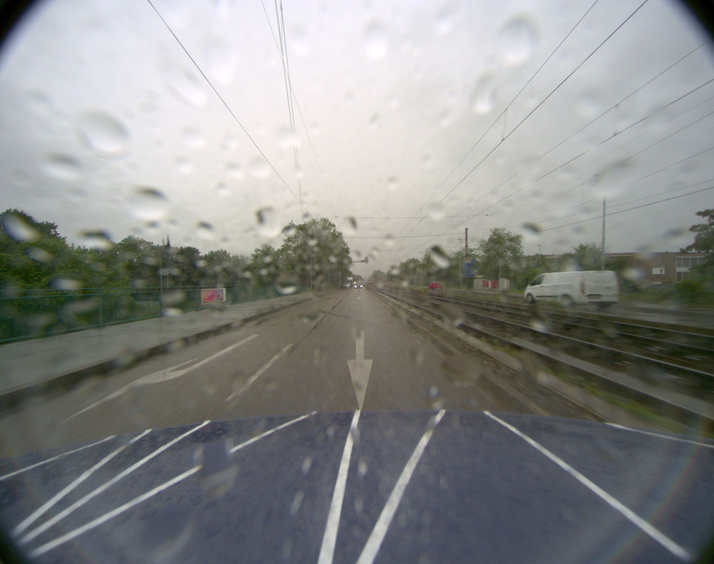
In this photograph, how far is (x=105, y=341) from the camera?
697 centimetres

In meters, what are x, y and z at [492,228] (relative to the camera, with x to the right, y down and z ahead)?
(31.94, -13.41, 59.92)

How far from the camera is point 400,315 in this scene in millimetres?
11259

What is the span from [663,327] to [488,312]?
5674mm

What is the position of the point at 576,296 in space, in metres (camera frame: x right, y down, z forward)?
(11.05, 0.61, 12.69)

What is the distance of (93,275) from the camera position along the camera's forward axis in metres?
28.6

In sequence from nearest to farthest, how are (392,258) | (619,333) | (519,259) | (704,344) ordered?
(704,344) → (619,333) → (392,258) → (519,259)

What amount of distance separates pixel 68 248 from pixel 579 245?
6963 centimetres

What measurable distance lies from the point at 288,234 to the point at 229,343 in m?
42.5

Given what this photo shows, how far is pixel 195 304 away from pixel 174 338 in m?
6.13

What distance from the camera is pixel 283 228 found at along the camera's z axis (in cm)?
4827

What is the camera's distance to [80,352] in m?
5.92

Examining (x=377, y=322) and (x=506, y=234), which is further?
(x=506, y=234)

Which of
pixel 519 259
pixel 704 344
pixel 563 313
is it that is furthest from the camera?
pixel 519 259

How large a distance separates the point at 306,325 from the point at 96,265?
33.2 metres

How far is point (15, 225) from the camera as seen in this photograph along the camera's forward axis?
54.3 metres

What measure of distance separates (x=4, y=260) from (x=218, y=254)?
56477 mm

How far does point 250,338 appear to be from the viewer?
26.2ft

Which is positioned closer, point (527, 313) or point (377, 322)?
point (377, 322)

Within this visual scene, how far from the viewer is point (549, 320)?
10.3 meters

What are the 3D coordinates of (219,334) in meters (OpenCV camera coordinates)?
(-4.76, 1.70, 8.58)

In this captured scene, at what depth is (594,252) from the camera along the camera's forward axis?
40.7 metres
